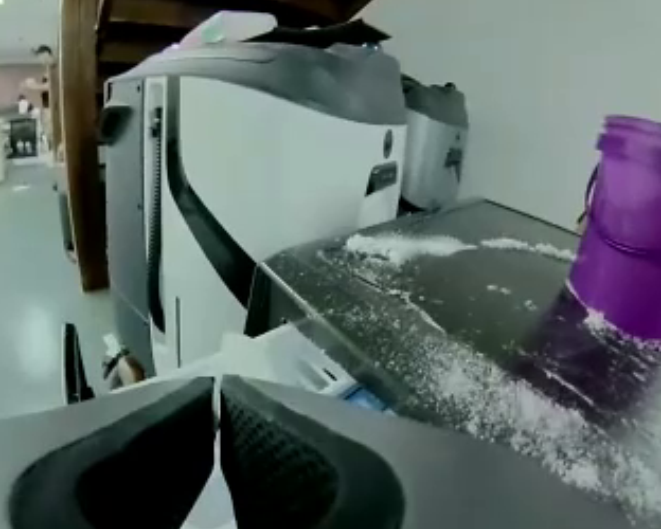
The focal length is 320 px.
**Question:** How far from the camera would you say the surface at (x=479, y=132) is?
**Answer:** 1408 millimeters

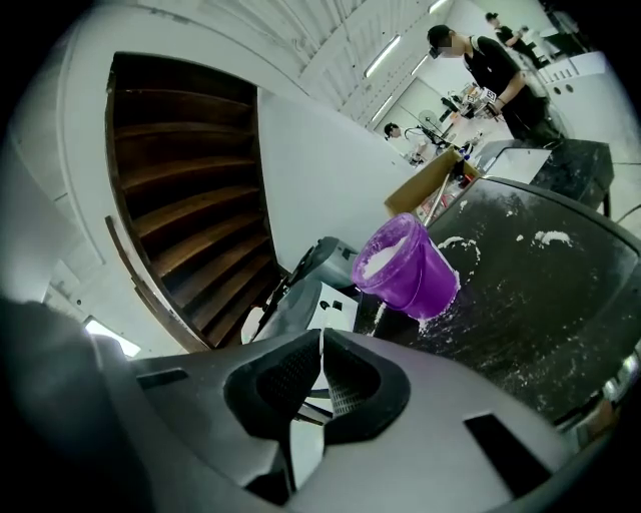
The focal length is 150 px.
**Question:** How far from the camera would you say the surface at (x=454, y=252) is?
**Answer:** 290 millimeters

